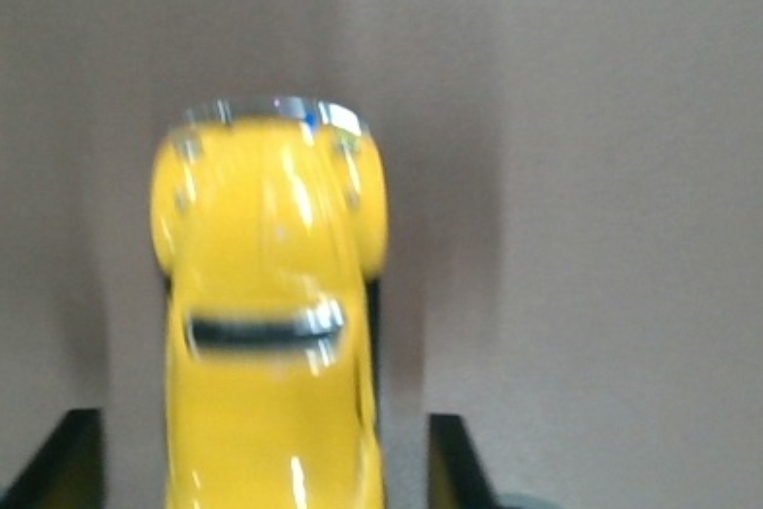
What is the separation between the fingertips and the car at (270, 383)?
About 4.4 cm.
